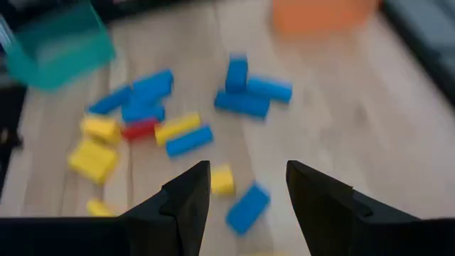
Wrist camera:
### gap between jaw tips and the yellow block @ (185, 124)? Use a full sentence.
The distance from the fingertips to the yellow block @ (185, 124) is 27.5 centimeters.

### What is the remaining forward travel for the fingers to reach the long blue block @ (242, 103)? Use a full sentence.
Depth-wise, along the approach, the long blue block @ (242, 103) lies in front of the fingers by 27.0 centimeters.

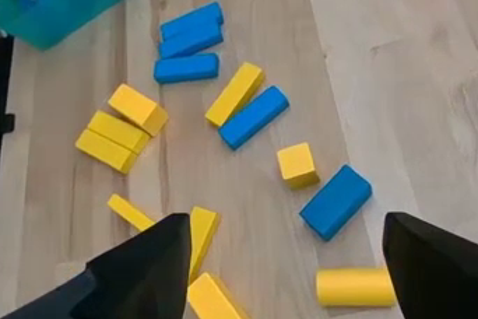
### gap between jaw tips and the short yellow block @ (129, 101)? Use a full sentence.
The distance from the fingertips to the short yellow block @ (129, 101) is 42.2 centimeters.

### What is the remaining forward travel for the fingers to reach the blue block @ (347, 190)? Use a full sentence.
Depth-wise, along the approach, the blue block @ (347, 190) lies in front of the fingers by 25.6 centimeters.

